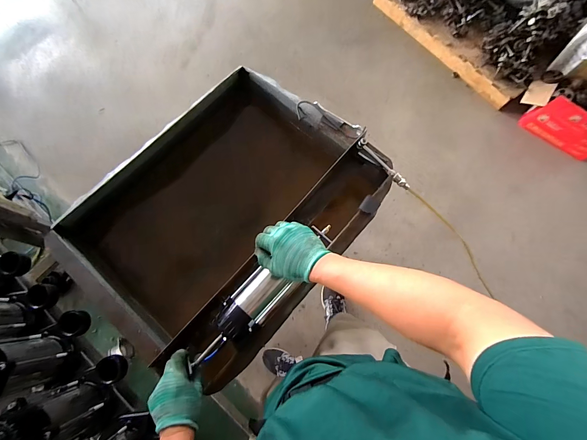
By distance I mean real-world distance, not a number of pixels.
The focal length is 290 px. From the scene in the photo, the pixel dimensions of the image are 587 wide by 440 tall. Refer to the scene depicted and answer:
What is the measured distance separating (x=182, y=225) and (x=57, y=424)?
57.0 centimetres

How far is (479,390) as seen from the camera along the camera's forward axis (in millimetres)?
284

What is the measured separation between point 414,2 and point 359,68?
0.52m

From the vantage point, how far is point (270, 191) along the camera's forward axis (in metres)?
1.05

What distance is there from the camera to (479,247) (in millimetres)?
1613

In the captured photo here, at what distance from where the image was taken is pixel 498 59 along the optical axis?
5.602 feet

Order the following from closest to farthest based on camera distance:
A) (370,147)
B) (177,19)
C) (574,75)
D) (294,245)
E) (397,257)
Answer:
(294,245)
(370,147)
(397,257)
(574,75)
(177,19)

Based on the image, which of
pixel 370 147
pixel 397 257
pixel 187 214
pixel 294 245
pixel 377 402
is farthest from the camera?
pixel 397 257

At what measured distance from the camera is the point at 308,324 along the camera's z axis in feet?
4.53

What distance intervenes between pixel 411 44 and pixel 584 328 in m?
1.76

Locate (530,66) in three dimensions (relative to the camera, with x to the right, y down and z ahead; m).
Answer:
(1.252, -0.813, 1.679)

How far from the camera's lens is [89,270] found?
0.70 meters

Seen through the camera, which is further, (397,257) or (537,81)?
(537,81)

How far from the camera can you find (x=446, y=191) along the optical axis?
62.81 inches

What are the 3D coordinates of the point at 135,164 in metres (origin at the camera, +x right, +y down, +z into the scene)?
(-0.446, -0.156, 0.806)

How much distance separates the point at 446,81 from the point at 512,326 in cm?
195.3

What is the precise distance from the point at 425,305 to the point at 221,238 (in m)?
0.71

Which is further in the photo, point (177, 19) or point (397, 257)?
point (177, 19)

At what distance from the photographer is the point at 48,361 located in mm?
545

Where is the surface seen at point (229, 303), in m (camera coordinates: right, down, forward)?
(-0.133, 0.172, 0.596)

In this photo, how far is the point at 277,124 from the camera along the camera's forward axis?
39.44 inches

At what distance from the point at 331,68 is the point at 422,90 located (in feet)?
1.85

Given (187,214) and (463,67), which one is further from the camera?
(463,67)
